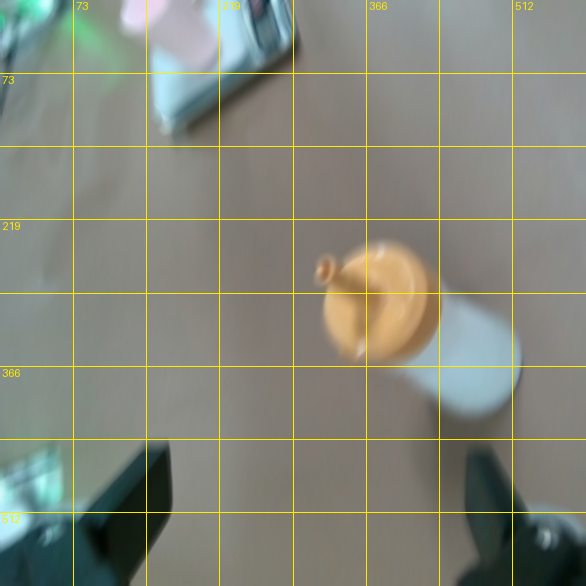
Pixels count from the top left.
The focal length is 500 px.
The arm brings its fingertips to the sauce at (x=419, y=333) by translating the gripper 4.0cm right, 2.8cm up and 5.9cm forward.
